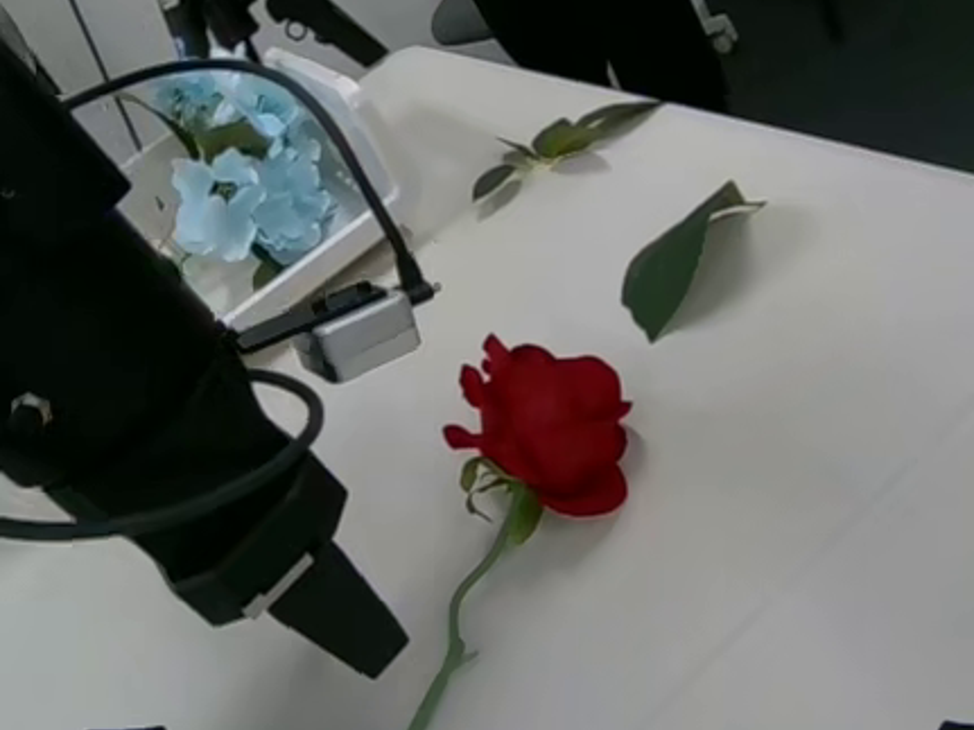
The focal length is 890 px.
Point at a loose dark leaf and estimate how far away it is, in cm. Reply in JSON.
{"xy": [681, 258], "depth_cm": 47.8}
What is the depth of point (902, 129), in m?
1.70
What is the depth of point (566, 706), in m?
0.34
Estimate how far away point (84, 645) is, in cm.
51.0
